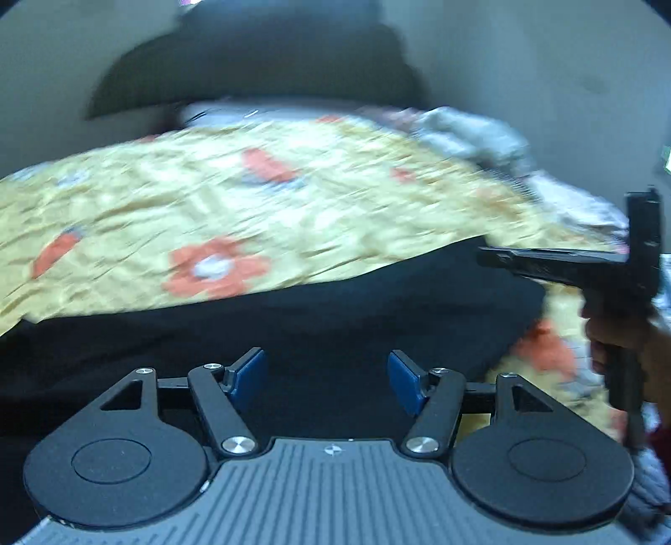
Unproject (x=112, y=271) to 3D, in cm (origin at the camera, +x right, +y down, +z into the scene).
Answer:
(-21.8, -1.0, 25.4)

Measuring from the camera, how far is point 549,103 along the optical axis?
4.578ft

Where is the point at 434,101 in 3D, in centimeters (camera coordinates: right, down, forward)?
(78.1, -139.6, 205.5)

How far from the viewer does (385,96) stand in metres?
1.764

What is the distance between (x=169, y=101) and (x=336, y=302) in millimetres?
1392

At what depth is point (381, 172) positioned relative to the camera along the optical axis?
567 mm

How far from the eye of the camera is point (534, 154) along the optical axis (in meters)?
1.624

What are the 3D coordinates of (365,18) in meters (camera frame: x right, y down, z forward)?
(0.185, -1.528, 1.341)

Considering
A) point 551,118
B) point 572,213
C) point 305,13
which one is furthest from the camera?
point 551,118

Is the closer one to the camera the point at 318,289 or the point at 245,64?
the point at 318,289

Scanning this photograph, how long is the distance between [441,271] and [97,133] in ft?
4.807

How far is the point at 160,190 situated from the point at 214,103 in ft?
3.411

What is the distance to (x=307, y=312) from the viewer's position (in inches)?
9.50

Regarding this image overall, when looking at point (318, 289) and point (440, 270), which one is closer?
point (318, 289)

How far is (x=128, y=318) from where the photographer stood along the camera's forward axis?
20.0 centimetres

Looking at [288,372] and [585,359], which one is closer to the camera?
[288,372]

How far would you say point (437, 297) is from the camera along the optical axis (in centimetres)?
29.2

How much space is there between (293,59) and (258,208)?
4.585 ft

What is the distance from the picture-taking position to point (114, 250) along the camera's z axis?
0.909 feet

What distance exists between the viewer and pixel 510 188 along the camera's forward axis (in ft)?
2.322

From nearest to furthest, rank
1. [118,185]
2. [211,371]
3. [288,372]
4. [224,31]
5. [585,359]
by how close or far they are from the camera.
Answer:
1. [211,371]
2. [288,372]
3. [585,359]
4. [118,185]
5. [224,31]

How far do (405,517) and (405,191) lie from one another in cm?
52.2

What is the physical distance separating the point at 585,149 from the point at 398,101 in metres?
1.292
